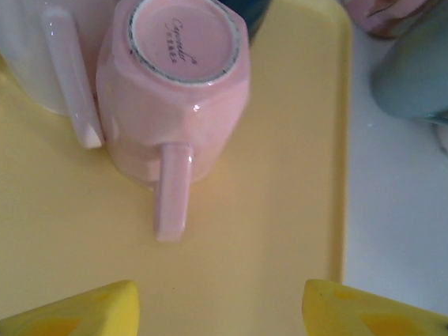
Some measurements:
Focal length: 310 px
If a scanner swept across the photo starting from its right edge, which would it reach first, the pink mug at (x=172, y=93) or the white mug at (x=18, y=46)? The pink mug.
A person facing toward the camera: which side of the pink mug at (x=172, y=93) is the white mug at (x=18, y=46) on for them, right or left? Right.
